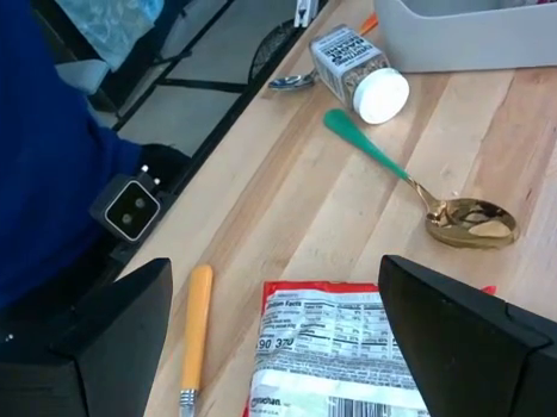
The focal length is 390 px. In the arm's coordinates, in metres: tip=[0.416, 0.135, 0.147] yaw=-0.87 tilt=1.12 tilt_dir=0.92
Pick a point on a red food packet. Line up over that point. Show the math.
Red food packet: pixel (338, 356)
Spot straight below the gripper: (365, 396)
Gap right in the picture: about -0.010 m
Gap up in the picture: about 0.022 m
Picture right, in the arm's axes = (cos(yaw), sin(yaw)) = (cos(-0.87), sin(-0.87)) = (0.645, -0.764)
Picture up, in the arm's axes = (-sin(yaw), cos(yaw)) = (0.764, 0.645)
Move = gap right * picture right + gap up * picture up = -0.010 * (0.645, -0.764) + 0.022 * (0.764, 0.645) = (0.010, 0.022) m
Target = tip + move = (0.416, 0.135) + (0.010, 0.022) = (0.426, 0.157) m
Length of the move = sqrt(0.010^2 + 0.022^2) = 0.024 m
Lined up before moving (within 0.02 m)? 0.024 >= 0.02, so no
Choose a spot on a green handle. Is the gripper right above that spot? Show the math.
Green handle: pixel (379, 155)
Spot straight below the gripper: (365, 396)
Gap right in the picture: about 0.043 m
Gap up in the picture: about 0.182 m
Picture right, in the arm's axes = (cos(yaw), sin(yaw)) = (cos(-0.87), sin(-0.87)) = (0.645, -0.764)
Picture up, in the arm's axes = (-sin(yaw), cos(yaw)) = (0.764, 0.645)
Move = gap right * picture right + gap up * picture up = 0.043 * (0.645, -0.764) + 0.182 * (0.764, 0.645) = (0.167, 0.085) m
Target = tip + move = (0.416, 0.135) + (0.167, 0.085) = (0.583, 0.220) m
Length of the move = sqrt(0.167^2 + 0.085^2) = 0.187 m
Lined up (within 0.02 m)? 0.187 >= 0.02, so no
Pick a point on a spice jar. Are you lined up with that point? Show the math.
Spice jar: pixel (357, 69)
Spot straight below the gripper: (365, 396)
Gap right in the picture: about 0.045 m, after correcting for the viewing angle (in raw pixels, the point is left of the landing spot)
Gap up in the picture: about 0.245 m
Picture right, in the arm's axes = (cos(yaw), sin(yaw)) = (cos(-0.87), sin(-0.87)) = (0.645, -0.764)
Picture up, in the arm's axes = (-sin(yaw), cos(yaw)) = (0.764, 0.645)
Move = gap right * picture right + gap up * picture up = 0.045 * (0.645, -0.764) + 0.245 * (0.764, 0.645) = (0.216, 0.124) m
Target = tip + move = (0.416, 0.135) + (0.216, 0.124) = (0.632, 0.259) m
Length of the move = sqrt(0.216^2 + 0.124^2) = 0.249 m
Lined up (within 0.02 m)? 0.249 >= 0.02, so no
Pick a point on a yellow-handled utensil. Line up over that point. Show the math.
Yellow-handled utensil: pixel (192, 334)
Spot straight below the gripper: (365, 396)
Gap right in the picture: about -0.113 m
Gap up in the picture: about 0.058 m
Picture right, in the arm's axes = (cos(yaw), sin(yaw)) = (cos(-0.87), sin(-0.87)) = (0.645, -0.764)
Picture up, in the arm's axes = (-sin(yaw), cos(yaw)) = (0.764, 0.645)
Move = gap right * picture right + gap up * picture up = -0.113 * (0.645, -0.764) + 0.058 * (0.764, 0.645) = (-0.029, 0.124) m
Target = tip + move = (0.416, 0.135) + (-0.029, 0.124) = (0.387, 0.259) m
Length of the move = sqrt((-0.029)^2 + 0.124^2) = 0.127 m
Lined up before moving (within 0.02 m)? 0.127 >= 0.02, so no
